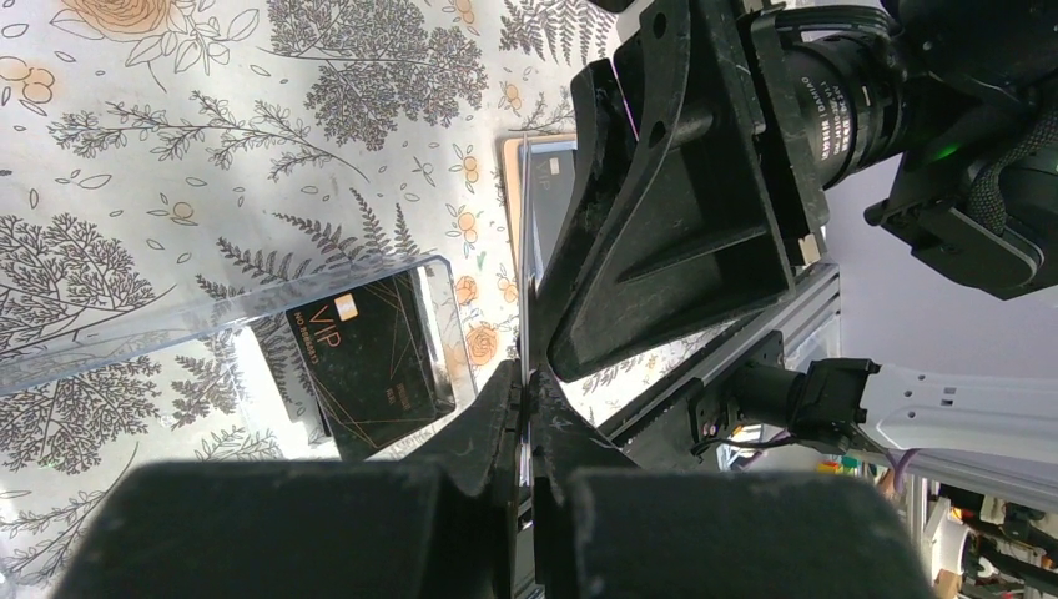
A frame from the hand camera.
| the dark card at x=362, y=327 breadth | 5.9 cm |
